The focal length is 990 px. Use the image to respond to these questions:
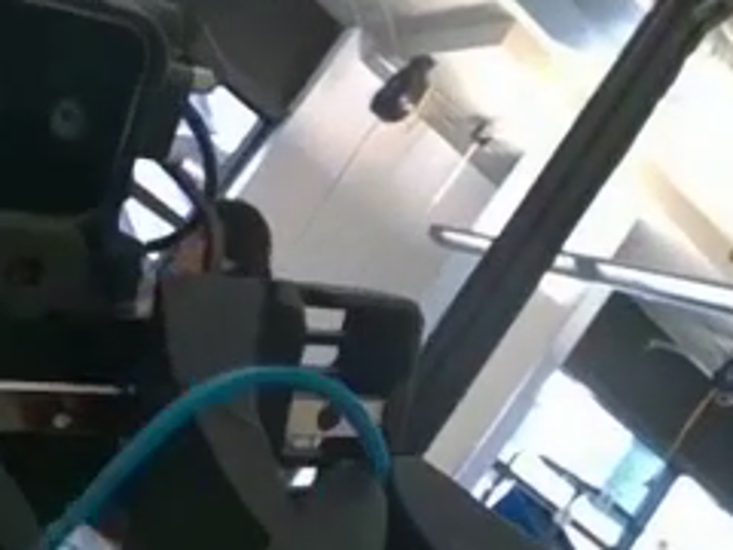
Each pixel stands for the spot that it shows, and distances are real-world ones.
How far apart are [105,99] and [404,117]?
4.67m

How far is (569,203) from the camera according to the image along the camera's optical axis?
0.71 m

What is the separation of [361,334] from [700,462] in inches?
205.86

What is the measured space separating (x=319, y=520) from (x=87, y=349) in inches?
4.65

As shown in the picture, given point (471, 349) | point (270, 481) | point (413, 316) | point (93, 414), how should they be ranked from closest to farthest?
point (270, 481) < point (93, 414) < point (413, 316) < point (471, 349)

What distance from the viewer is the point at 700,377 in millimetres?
5162

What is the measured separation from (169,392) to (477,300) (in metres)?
0.53

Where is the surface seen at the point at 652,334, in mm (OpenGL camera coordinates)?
(1438, -308, -5107)

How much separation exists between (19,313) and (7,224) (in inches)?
0.72

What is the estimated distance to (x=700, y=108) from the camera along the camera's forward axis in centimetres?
343.4

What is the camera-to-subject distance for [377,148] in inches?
189.16

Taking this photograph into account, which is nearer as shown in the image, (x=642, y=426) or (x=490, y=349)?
(x=490, y=349)

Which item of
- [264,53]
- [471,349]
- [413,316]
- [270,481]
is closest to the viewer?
[270,481]

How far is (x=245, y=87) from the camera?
467.3 centimetres

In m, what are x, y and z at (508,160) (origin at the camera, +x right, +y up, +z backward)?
(0.673, 0.544, -4.844)

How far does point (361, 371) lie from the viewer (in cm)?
23.6

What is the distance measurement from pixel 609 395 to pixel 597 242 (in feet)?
4.46

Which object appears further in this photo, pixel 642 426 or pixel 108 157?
pixel 642 426

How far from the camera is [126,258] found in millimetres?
204

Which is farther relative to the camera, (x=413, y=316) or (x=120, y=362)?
(x=413, y=316)

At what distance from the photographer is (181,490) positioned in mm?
153

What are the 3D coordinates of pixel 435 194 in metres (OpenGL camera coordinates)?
(0.326, 0.388, -4.887)

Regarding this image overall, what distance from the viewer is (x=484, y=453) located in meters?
4.69
